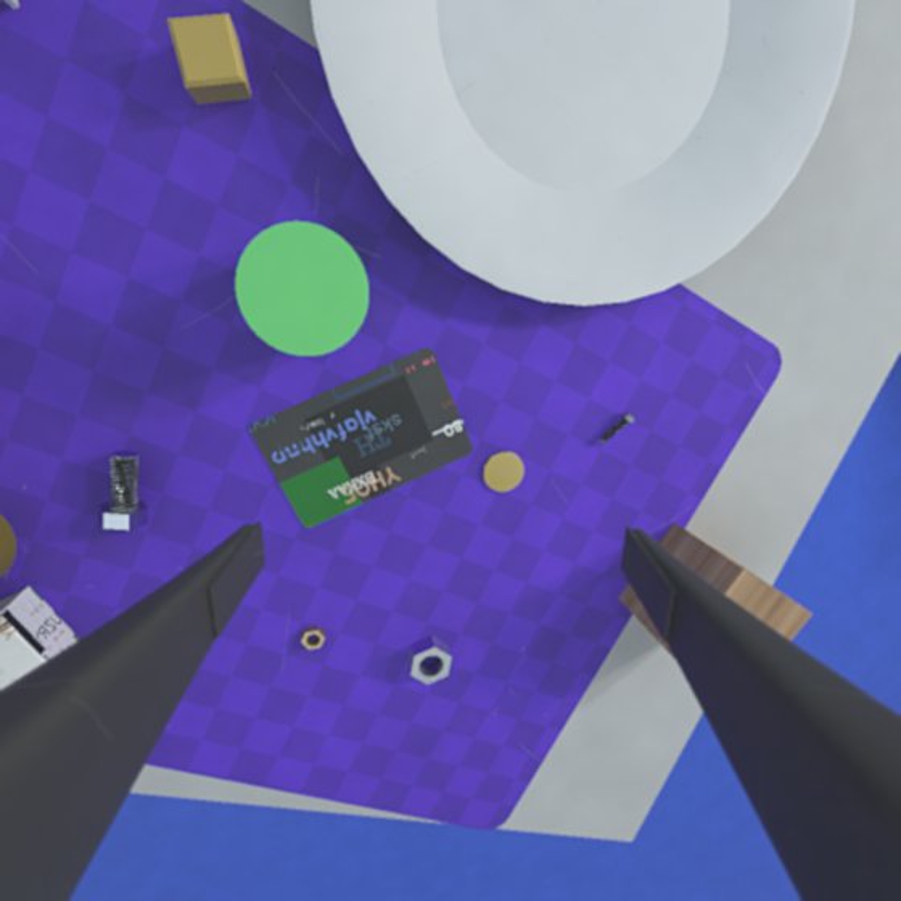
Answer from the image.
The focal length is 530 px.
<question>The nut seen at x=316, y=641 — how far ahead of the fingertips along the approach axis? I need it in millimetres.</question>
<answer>106 mm</answer>
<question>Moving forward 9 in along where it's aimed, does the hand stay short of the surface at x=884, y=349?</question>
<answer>No</answer>
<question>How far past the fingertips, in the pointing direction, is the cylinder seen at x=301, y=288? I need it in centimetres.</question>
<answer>7 cm</answer>
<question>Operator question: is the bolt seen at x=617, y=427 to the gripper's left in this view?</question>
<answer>No</answer>
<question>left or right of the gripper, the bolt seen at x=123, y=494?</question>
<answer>Left</answer>
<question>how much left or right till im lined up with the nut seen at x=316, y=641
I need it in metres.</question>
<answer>0.06 m to the left</answer>
